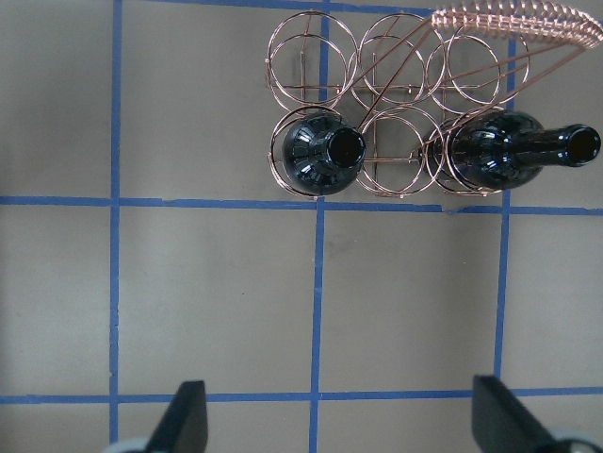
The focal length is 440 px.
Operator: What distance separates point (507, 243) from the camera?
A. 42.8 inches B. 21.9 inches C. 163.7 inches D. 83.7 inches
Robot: B. 21.9 inches
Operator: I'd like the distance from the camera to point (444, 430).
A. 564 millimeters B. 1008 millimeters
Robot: A. 564 millimeters
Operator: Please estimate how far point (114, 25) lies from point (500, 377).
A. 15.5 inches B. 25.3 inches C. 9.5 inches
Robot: B. 25.3 inches
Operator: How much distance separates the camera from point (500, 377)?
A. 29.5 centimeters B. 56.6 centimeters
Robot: B. 56.6 centimeters
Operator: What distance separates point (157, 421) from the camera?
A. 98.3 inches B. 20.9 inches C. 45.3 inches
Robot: B. 20.9 inches
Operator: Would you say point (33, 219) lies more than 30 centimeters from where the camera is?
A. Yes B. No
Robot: A. Yes
